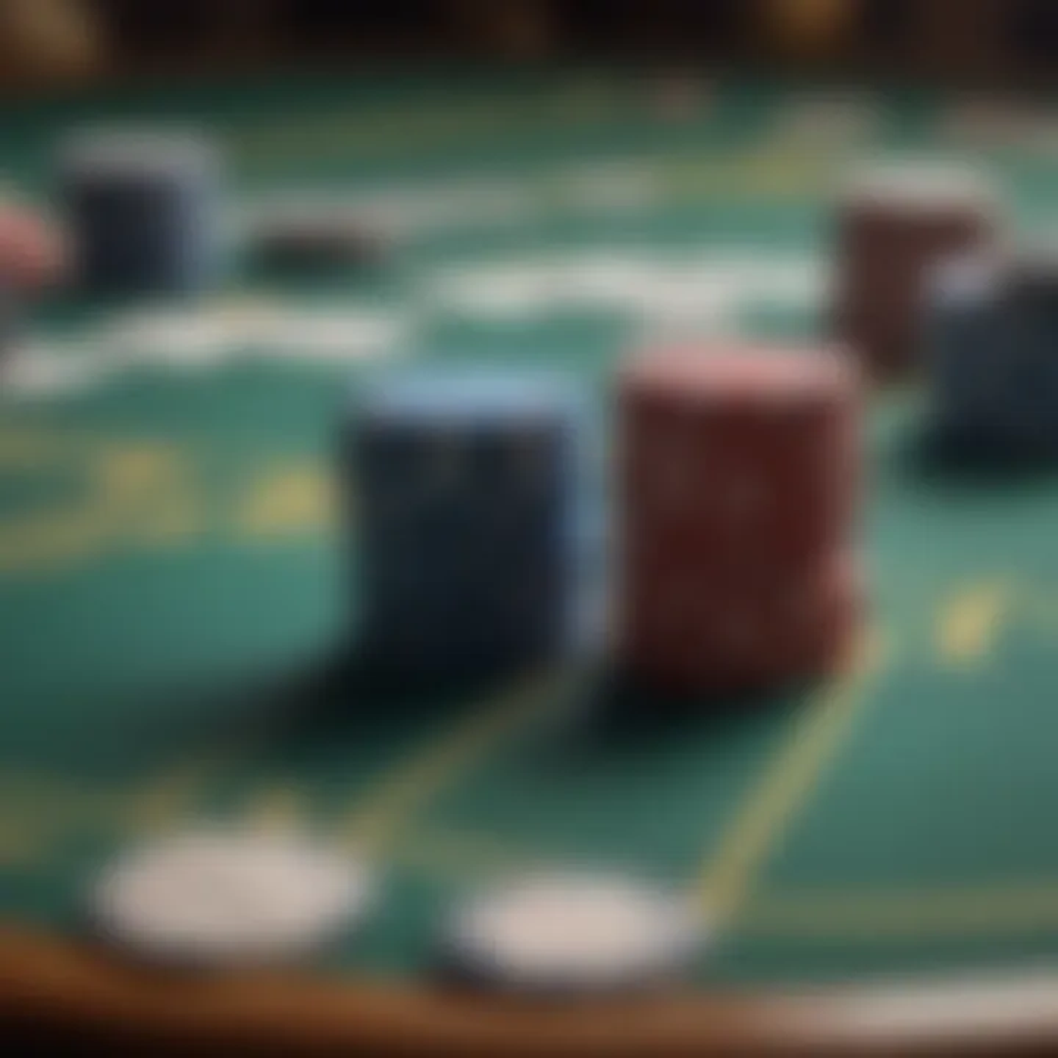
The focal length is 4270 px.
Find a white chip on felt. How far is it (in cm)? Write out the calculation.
Pixel: (228, 897)
Endpoints: (90, 905), (372, 891)
Apparent size = √((372 - 90)² + (905 - 891)²) = 282 px
Physical size ≈ 4.0 cm
Depth = focal length × physical size / apparent size = 4270 × 4.0 / 282 = 60.6 cm
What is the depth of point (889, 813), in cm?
63.6
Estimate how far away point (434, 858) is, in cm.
62.0
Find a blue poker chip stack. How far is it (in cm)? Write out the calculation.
Pixel: (468, 519)
Endpoints: (465, 369), (465, 672)
Apparent size = 672 - 369 = 303 px
Physical size ≈ 4.9 cm
Depth = focal length × physical size / apparent size = 4270 × 4.9 / 303 = 69.1 cm
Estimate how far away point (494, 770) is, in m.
0.654
